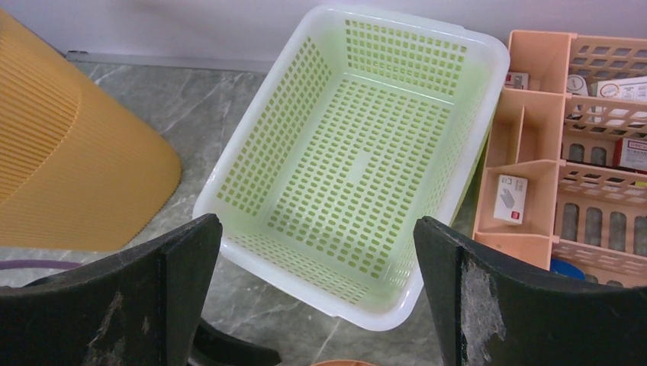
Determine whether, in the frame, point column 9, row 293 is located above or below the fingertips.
below
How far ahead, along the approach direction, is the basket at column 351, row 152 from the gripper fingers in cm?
25.9 centimeters
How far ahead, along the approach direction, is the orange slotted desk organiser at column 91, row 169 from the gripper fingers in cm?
17.7 centimeters
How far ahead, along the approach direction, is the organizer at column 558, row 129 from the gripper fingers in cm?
18.8 centimeters
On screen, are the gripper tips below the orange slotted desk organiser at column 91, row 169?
yes
